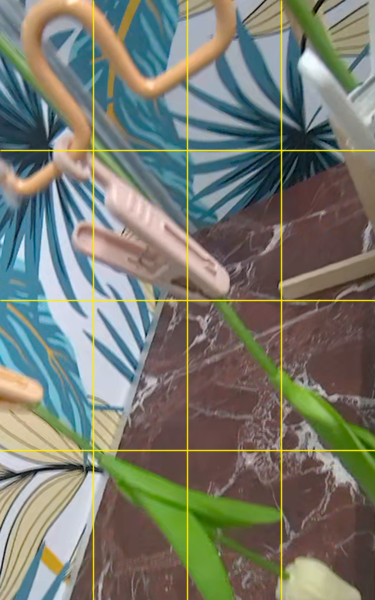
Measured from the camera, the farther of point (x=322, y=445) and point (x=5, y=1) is point (x=5, y=1).
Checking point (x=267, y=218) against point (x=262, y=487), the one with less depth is point (x=262, y=487).
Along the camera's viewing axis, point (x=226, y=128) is ninety-two centimetres out.
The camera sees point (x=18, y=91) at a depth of eighty-four centimetres.
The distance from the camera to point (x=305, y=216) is eighty-one centimetres.
